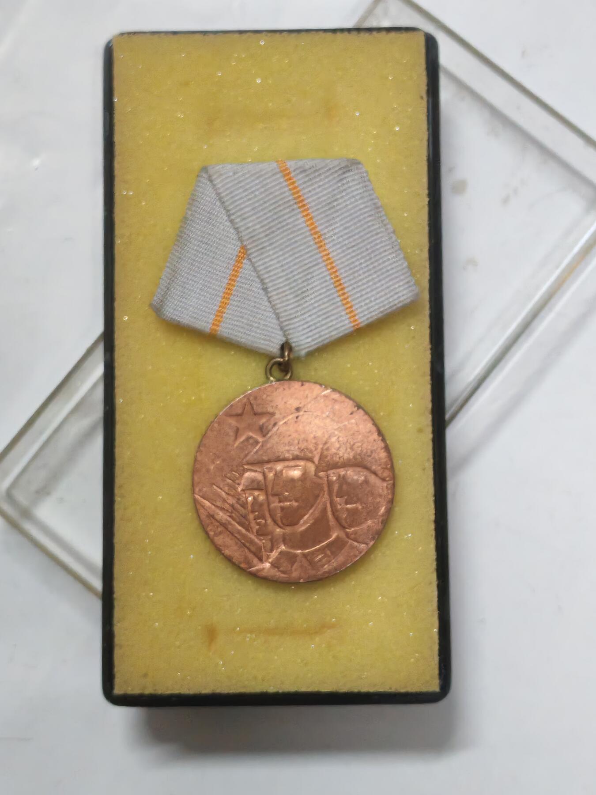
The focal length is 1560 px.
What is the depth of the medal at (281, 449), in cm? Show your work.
Edge pixels: (220, 412), (366, 552)
True size ≈ 3.6 cm
Apparent size = √((366 − 220)² + (552 − 412)²) = 202 px
Depth = focal length × true size ÷ apparent size = 1560 × 3.6 ÷ 202 = 27.8 cm
